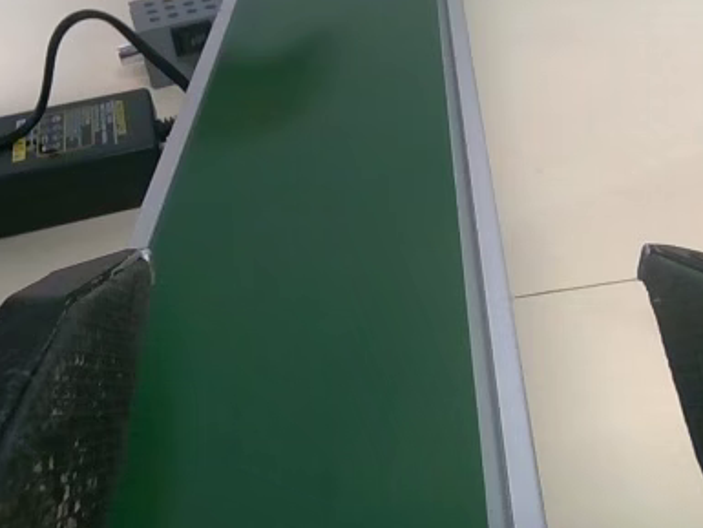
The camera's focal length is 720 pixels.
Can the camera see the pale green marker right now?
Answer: no
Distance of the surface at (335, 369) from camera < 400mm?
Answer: yes
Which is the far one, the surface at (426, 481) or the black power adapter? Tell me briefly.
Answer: The black power adapter lies farther out.
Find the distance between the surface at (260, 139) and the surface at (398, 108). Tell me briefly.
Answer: 45mm or so.
